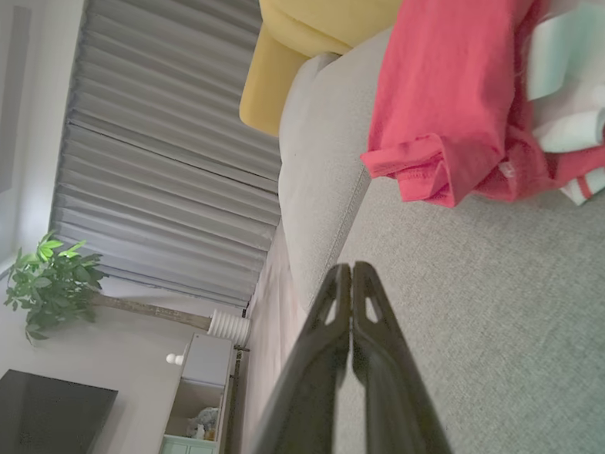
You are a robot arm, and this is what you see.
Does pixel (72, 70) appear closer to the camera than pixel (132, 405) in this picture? No.
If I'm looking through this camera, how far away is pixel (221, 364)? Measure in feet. 9.7 feet.
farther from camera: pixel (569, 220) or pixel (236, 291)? Pixel (236, 291).
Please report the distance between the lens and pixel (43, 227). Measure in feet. 12.6 feet.
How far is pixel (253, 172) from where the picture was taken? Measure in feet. 12.5 feet.
